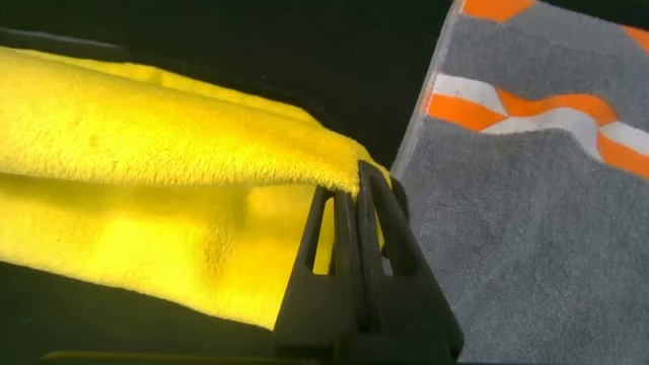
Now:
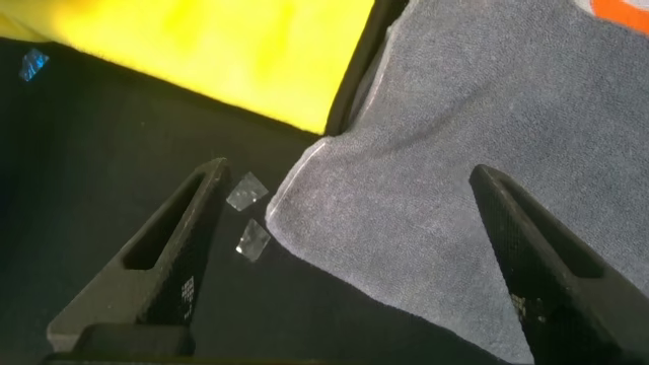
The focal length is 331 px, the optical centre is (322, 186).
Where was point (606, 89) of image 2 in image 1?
[634, 248]
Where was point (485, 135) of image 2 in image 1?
[513, 316]
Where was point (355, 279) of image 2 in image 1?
out of view
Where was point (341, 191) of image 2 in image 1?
out of view
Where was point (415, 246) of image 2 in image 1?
out of view
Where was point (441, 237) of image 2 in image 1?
out of view
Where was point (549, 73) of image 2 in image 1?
[571, 232]
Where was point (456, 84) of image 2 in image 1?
[473, 254]
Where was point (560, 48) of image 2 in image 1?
[578, 201]
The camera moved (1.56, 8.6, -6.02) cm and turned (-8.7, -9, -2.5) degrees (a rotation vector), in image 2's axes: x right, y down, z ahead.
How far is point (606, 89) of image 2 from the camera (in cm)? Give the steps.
In image 1: (634, 248)
Lens distortion: small
Corrected for the turn = (634, 248) rotated by (8.7, 9, 2.5) degrees = (738, 221)
Parallax in x = 738 − 606 = 132 px
Pixels from centre = 738 − 322 = 416 px
Depth = (focal length × move right − pixels from centre × move ahead) ÷ parallax = (331 × 1.56 − 416 × (-6.02)) ÷ 132 = (516.36 − (-2504.32)) ÷ 132 = 3020.68 ÷ 132 = 22.9 cm
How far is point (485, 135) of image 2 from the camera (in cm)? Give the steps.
In image 1: (513, 316)
Lens distortion: small
Corrected for the turn = (513, 316) rotated by (8.7, 9, 2.5) degrees = (572, 281)
Parallax in y = 281 − 135 = 146 px
Pixels from centre = 281 − 186 = 95 px
Depth = (focal length × move down − pixels from centre × move ahead) ÷ parallax = (331 × 8.6 − 95 × (-6.02)) ÷ 146 = (2846.6 − (-571.9)) ÷ 146 = 3418.5 ÷ 146 = 23.4 cm
